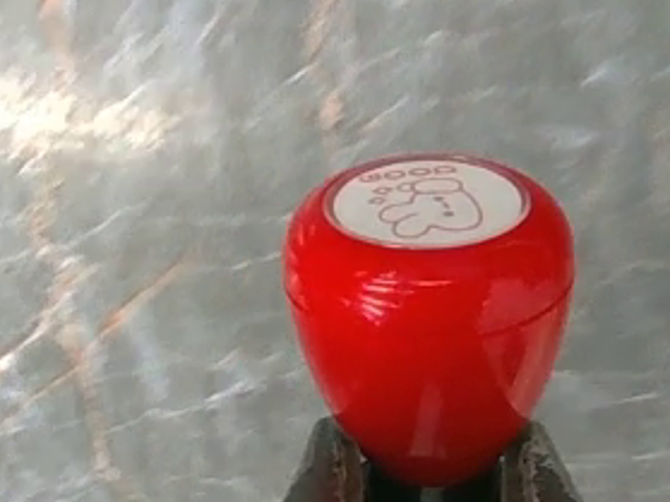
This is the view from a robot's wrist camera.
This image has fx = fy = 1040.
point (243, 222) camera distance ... 0.203 meters
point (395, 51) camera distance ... 0.195 meters
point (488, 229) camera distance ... 0.116 meters
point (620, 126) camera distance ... 0.201 meters
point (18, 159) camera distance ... 0.197 meters
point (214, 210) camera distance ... 0.202 meters
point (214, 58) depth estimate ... 0.193 meters
